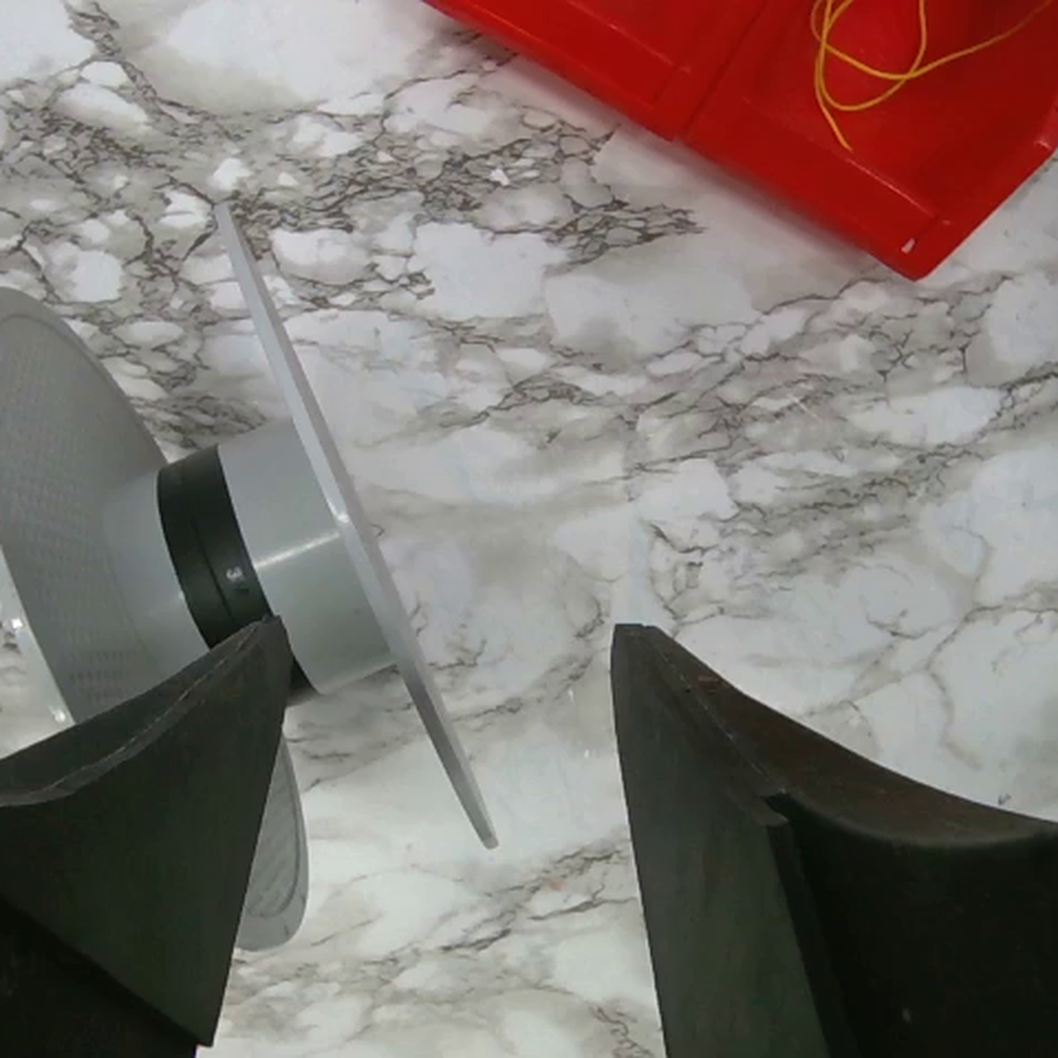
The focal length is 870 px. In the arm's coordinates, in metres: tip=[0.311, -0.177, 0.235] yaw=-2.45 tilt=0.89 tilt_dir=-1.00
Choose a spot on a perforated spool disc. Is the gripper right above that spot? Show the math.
Perforated spool disc: pixel (49, 435)
Where the gripper would land: (404, 588)
Error right in the image ≈ -0.092 m
Error up in the image ≈ 0.045 m
Image right, in the arm's axes = (cos(yaw), sin(yaw)) = (cos(-2.45), sin(-2.45)) = (-0.770, -0.638)
Image up, in the arm's axes = (-sin(yaw), cos(yaw)) = (0.638, -0.770)
Move = error right × image right + error up × image up = -0.092 × (-0.770, -0.638) + 0.045 × (0.638, -0.770) = (0.100, 0.024) m
New position = tip + move = (0.311, -0.177) + (0.100, 0.024) = (0.411, -0.153) m
Distance to move = √(0.100² + 0.024²) = 0.103 m
Lined up (within 0.02 m)? 0.103 ≥ 0.02, so no
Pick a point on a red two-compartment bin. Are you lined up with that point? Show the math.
Red two-compartment bin: pixel (715, 76)
Where the gripper would land: (404, 588)
Error right in the image ≈ 0.117 m
Error up in the image ≈ 0.196 m
Image right, in the arm's axes = (cos(yaw), sin(yaw)) = (cos(-2.45), sin(-2.45)) = (-0.770, -0.638)
Image up, in the arm's axes = (-sin(yaw), cos(yaw)) = (0.638, -0.770)
Move = error right × image right + error up × image up = 0.117 × (-0.770, -0.638) + 0.196 × (0.638, -0.770) = (0.035, -0.226) m
New position = tip + move = (0.311, -0.177) + (0.035, -0.226) = (0.346, -0.403) m
Distance to move = √(0.035² + (-0.226)²) = 0.229 m
Lined up (within 0.02 m)? 0.229 ≥ 0.02, so no
